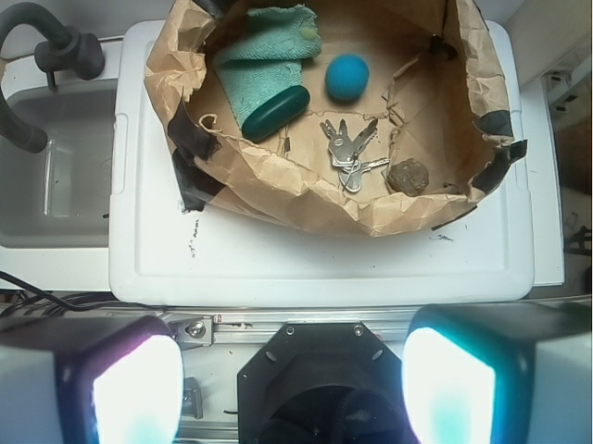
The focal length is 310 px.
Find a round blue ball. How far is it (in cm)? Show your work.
Location: (347, 78)
Edges: (347, 54), (347, 102)
Span in the image = 102 - 54 = 48 px
True span ≈ 4.1 cm
Distance = focal length * true span / span in the image = 310 * 4.1 / 48 = 26.5 cm
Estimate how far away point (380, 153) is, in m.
0.272
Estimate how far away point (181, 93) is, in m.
0.184
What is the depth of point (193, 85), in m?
0.190
